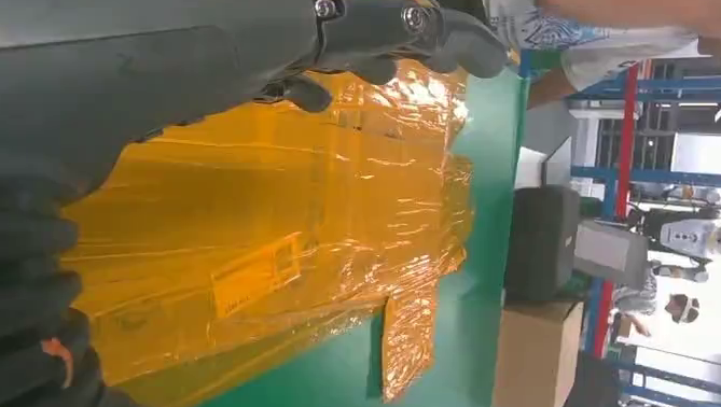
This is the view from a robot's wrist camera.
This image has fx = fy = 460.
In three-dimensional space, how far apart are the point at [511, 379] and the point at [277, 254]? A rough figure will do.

Around 745 mm, point to point.

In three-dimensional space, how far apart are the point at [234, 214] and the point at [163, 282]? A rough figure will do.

Around 61 mm, point to point.

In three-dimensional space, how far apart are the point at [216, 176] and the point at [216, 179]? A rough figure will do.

Around 2 mm, point to point.

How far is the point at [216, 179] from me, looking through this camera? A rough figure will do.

Depth: 297 mm.

